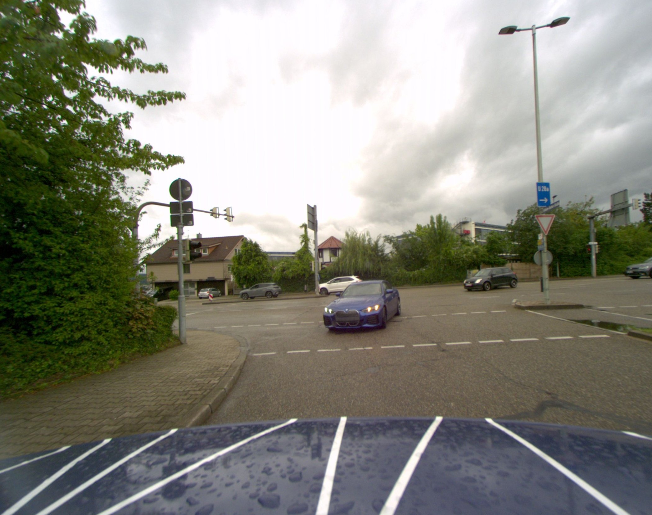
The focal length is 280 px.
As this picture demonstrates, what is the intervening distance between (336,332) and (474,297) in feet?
38.3

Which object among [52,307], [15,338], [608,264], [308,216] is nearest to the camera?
[15,338]

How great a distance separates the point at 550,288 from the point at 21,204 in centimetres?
2361

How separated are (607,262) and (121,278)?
40.6 m

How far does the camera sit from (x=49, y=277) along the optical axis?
4461 millimetres

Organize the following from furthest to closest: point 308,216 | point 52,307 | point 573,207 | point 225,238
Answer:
point 225,238 → point 573,207 → point 308,216 → point 52,307

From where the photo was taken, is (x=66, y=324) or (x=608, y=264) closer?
(x=66, y=324)

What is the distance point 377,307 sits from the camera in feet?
28.1

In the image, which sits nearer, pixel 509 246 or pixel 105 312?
pixel 105 312

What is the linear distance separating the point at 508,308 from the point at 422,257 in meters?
25.8

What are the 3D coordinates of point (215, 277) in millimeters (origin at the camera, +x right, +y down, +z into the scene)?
(-17043, 3291, 45090)

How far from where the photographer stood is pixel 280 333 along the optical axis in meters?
9.53

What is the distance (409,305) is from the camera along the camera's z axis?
47.9 ft

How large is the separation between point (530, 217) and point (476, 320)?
28727 mm

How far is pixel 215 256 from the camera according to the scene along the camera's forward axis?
148 ft

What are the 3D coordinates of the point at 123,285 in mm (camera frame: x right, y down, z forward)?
(-3887, 552, 5716)

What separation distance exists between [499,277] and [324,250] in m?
27.3

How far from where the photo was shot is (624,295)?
12830mm

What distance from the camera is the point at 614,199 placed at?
2431 cm

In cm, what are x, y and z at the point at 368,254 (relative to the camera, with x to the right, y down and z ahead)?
(535, -33, 3471)

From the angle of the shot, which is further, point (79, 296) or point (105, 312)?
point (105, 312)

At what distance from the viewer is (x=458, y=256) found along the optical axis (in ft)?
100

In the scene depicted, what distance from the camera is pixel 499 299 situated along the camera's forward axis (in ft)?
48.1
